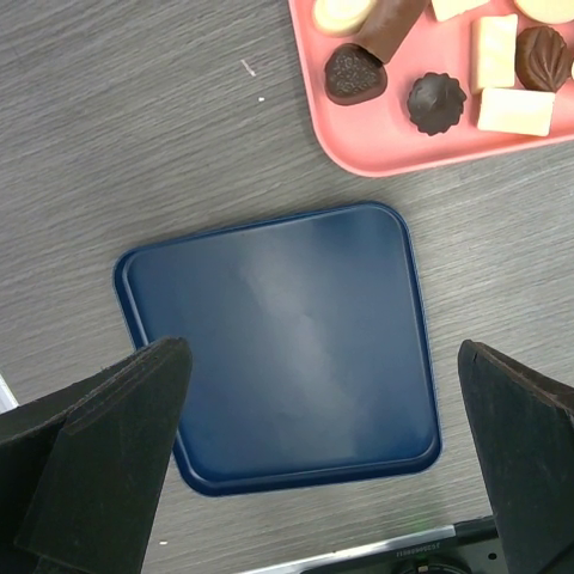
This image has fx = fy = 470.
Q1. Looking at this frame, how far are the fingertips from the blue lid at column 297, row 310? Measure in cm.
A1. Approximately 15.1 centimeters.

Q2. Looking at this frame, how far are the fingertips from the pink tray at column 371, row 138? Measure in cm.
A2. Approximately 15.4 centimeters.

